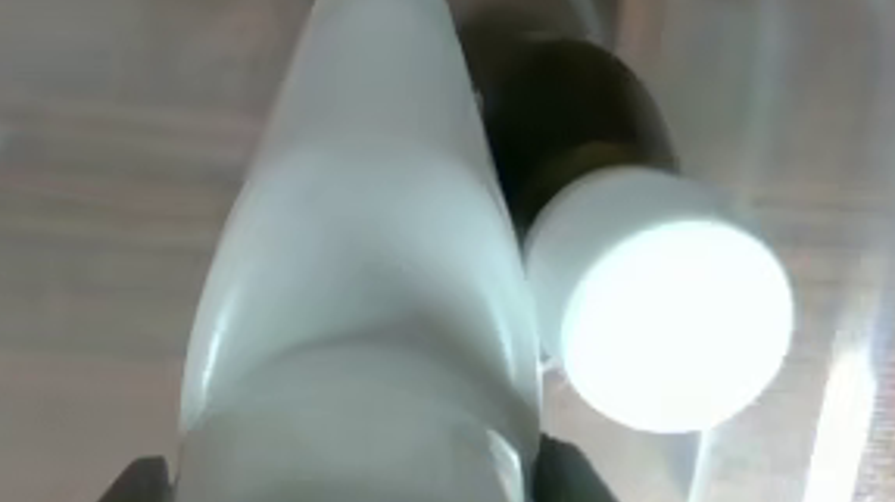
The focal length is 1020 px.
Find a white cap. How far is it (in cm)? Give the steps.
Position in the image: (662, 285)
Opposite edges: (549, 204), (754, 396)
Size in the image = √((754 − 549)² + (396 − 204)²) = 281 px
Actual size ≈ 3.5 cm
Distance = focal length × actual size / size in the image = 1020 × 3.5 / 281 = 12.7 cm
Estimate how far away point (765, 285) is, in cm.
12.3
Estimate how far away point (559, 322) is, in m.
0.13
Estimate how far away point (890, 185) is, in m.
0.24
